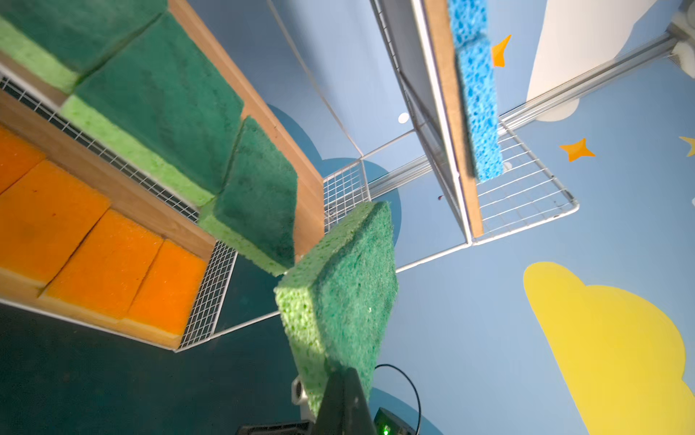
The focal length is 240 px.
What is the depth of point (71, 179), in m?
0.28
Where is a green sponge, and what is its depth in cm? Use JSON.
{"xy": [158, 104], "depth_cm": 14.0}
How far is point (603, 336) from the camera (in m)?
0.43
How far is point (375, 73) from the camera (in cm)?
47.0
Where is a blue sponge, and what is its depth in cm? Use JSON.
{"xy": [474, 53], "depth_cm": 11.7}
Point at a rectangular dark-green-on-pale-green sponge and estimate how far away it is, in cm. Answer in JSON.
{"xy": [336, 292], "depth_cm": 9.7}
